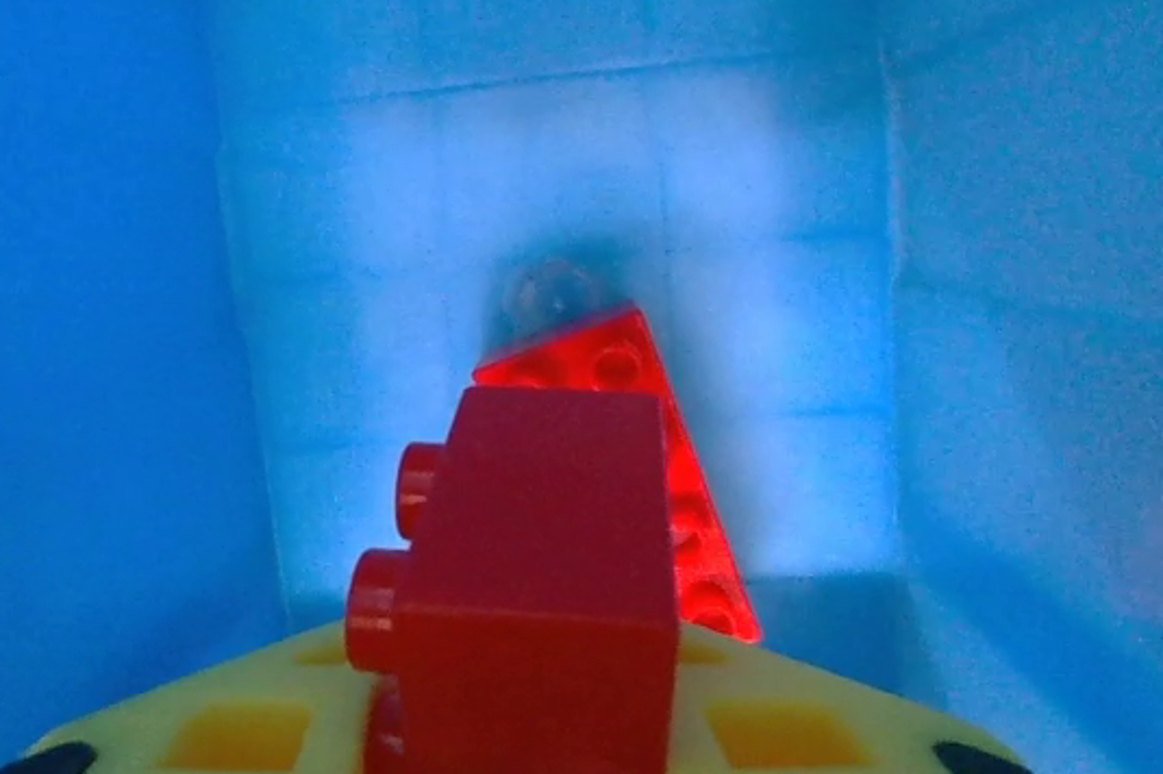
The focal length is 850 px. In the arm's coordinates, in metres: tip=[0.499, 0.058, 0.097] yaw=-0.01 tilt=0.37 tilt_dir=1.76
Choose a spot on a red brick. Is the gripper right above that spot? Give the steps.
Red brick: pixel (524, 614)
Spot straight below the gripper: (507, 653)
Error right in the picture ~ 0.004 m
Error up in the picture ~ 0.018 m
Picture right, in the arm's axes = (cos(yaw), sin(yaw)) = (cos(-0.01), sin(-0.01)) = (1.000, -0.010)
Picture up, in the arm's axes = (-sin(yaw), cos(yaw)) = (0.010, 1.000)
Move = error right * picture right + error up * picture up = 0.004 * (1.000, -0.010) + 0.018 * (0.010, 1.000) = (0.004, 0.018) m
Target = tip + move = (0.499, 0.058) + (0.004, 0.018) = (0.503, 0.076) m
Length of the move = sqrt(0.004**2 + 0.018**2) = 0.018 m
Lined up (within 0.02 m)? 0.018 < 0.02, so yes
